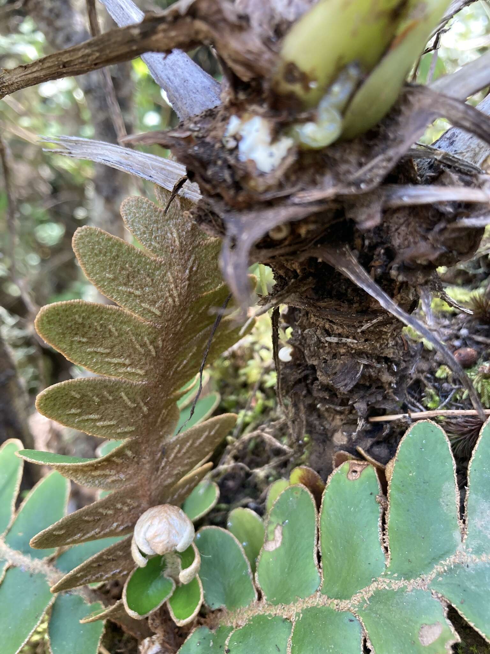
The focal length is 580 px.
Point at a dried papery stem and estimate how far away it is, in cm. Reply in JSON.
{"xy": [127, 162], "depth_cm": 14.5}
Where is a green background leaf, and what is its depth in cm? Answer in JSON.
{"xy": [422, 502], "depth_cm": 13.9}
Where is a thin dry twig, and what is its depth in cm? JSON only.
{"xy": [204, 358], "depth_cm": 14.0}
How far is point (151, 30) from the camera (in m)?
0.10
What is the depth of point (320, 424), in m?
0.17
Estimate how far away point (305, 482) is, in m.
0.16
